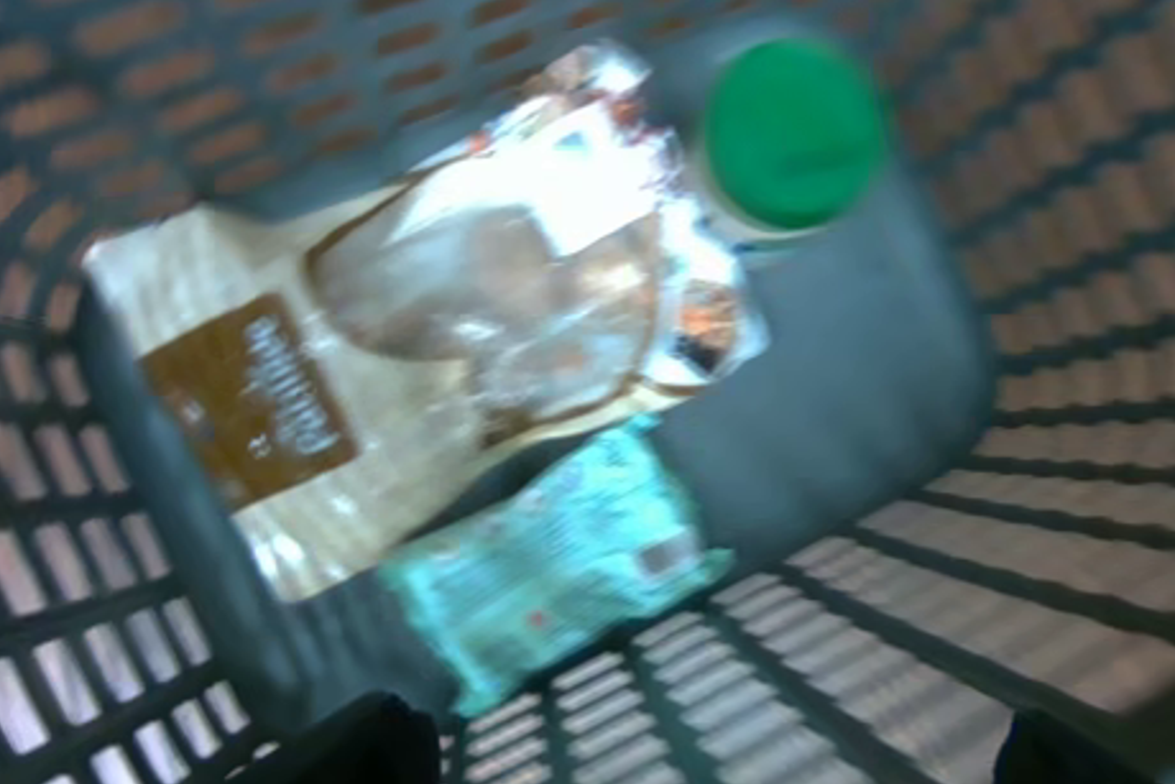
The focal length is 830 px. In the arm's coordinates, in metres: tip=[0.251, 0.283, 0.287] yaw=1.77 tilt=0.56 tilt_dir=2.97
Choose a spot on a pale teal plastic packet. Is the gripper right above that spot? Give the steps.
Pale teal plastic packet: at (578, 560)
Spot straight below the gripper: (568, 568)
Error right in the image: about 0.004 m
Error up in the image: about 0.003 m
Image right, in the arm's axes = (cos(yaw), sin(yaw)) = (cos(1.77), sin(1.77)) = (-0.198, 0.980)
Image up, in the arm's axes = (-sin(yaw), cos(yaw)) = (-0.980, -0.198)
Move = error right * image right + error up * image up = 0.004 * (-0.198, 0.980) + 0.003 * (-0.980, -0.198) = (-0.004, 0.003) m
Goal = tip + move = (0.251, 0.283) + (-0.004, 0.003) = (0.247, 0.286) m
Distance to move = sqrt((-0.004)^2 + 0.003^2) = 0.005 m
Lined up (within 0.02 m)? 0.005 < 0.02, so yes
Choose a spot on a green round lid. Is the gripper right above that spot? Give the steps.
Green round lid: at (793, 116)
Spot straight below the gripper: (568, 568)
Error right in the image: about 0.073 m
Error up in the image: about 0.170 m
Image right, in the arm's axes = (cos(yaw), sin(yaw)) = (cos(1.77), sin(1.77)) = (-0.198, 0.980)
Image up, in the arm's axes = (-sin(yaw), cos(yaw)) = (-0.980, -0.198)
Move = error right * image right + error up * image up = 0.073 * (-0.198, 0.980) + 0.170 * (-0.980, -0.198) = (-0.181, 0.038) m
Goal = tip + move = (0.251, 0.283) + (-0.181, 0.038) = (0.070, 0.321) m
Distance to move = sqrt((-0.181)^2 + 0.038^2) = 0.185 m
Lined up (within 0.02 m)? 0.185 >= 0.02, so no
